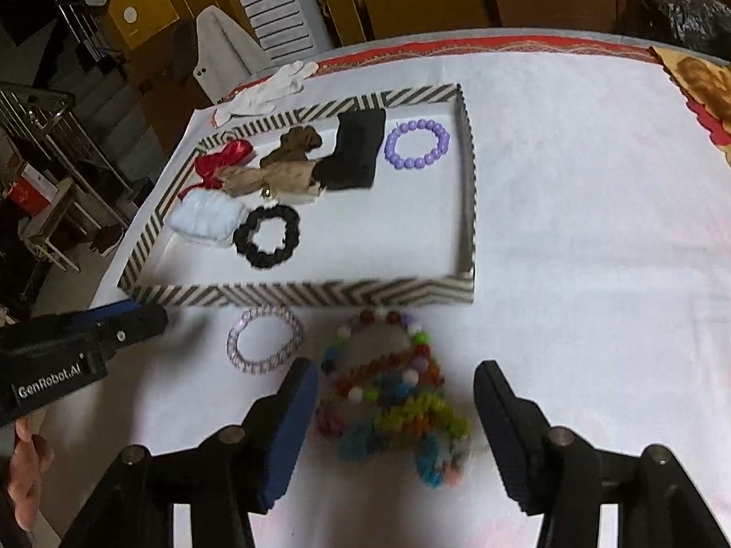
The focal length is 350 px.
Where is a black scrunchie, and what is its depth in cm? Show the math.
Position in the image: (262, 260)
Edges: (248, 260), (293, 208)
Size in the image = √((293 - 248)² + (260 - 208)²) = 69 px
Physical size ≈ 5.8 cm
Distance from the camera = focal length · physical size / size in the image = 350 · 5.8 / 69 = 29.4 cm
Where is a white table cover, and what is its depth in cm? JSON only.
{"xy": [636, 304], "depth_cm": 19.2}
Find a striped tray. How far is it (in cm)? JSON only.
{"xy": [451, 289], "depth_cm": 20.4}
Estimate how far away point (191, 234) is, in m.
0.30
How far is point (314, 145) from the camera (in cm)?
34.9
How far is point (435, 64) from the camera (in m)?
0.42
